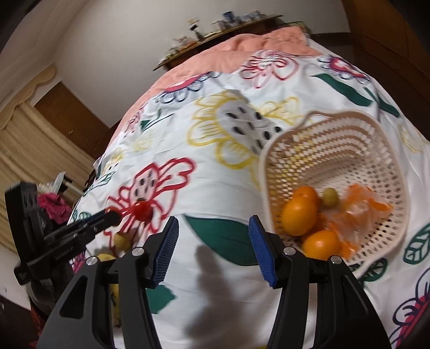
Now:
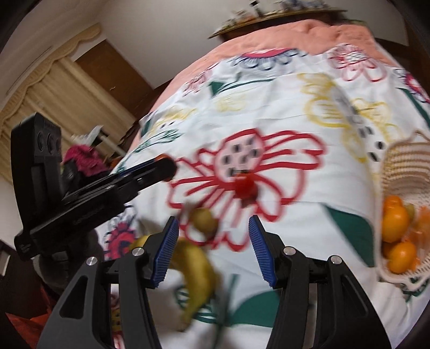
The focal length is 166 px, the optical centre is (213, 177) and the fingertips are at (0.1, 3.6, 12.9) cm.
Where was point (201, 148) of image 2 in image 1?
[121, 186]
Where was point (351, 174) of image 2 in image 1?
[218, 183]
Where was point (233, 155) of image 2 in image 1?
[139, 188]
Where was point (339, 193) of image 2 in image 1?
[200, 203]
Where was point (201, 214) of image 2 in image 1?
[119, 236]
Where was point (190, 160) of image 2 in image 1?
[115, 197]
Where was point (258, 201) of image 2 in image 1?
[151, 221]
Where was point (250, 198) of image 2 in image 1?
[147, 219]
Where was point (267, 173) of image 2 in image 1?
[158, 197]
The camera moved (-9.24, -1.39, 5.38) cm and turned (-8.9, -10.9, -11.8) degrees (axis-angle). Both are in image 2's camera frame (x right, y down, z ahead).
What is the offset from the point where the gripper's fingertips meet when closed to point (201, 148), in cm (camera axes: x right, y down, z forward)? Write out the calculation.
In image 1: (121, 186)
Lens distortion: too large to triangulate
Depth by eye ~ 24.1 cm
Right of the camera = (x - centre x) * depth / focal length = (201 - 213) * 24.1 / 166 = -1.7 cm
Down from the camera = (y - centre y) * depth / focal length = (148 - 177) * 24.1 / 166 = -4.2 cm
Offset = (right, down, depth) - fingertips = (-1.7, -4.2, 24.1) - (0.1, 3.6, 12.9) = (-1.8, -7.8, 11.2) cm
Would the fingertips close on that exact spot? no
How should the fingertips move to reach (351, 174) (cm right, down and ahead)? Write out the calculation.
In image 1: (218, 183)
Lens distortion: too large to triangulate
Depth by eye ~ 11.6 cm
Right of the camera ~ 13.0 cm
Down from the camera ~ -0.3 cm
Offset = (right, down, depth) - fingertips = (13.0, -0.3, 11.6) - (0.1, 3.6, 12.9) = (12.9, -3.9, -1.3) cm
Would the fingertips close on that exact spot? no
